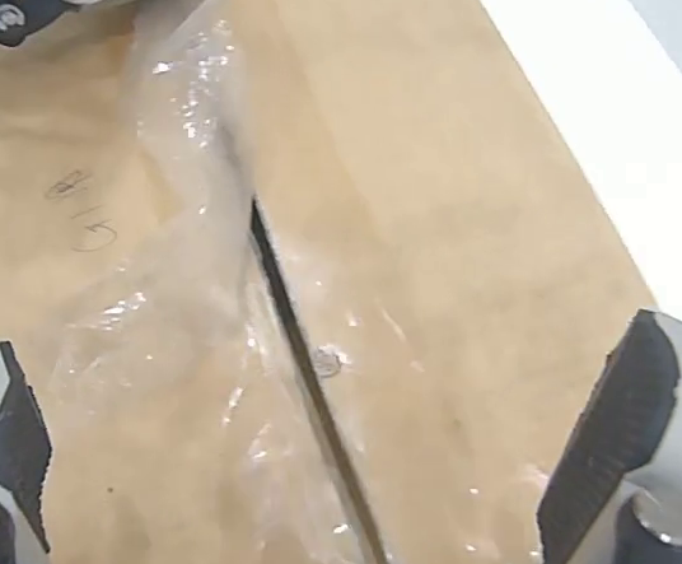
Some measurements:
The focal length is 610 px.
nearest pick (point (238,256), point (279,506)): point (279,506)
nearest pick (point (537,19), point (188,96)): point (188,96)
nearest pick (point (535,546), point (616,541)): point (616,541)
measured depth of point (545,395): 0.195 meters
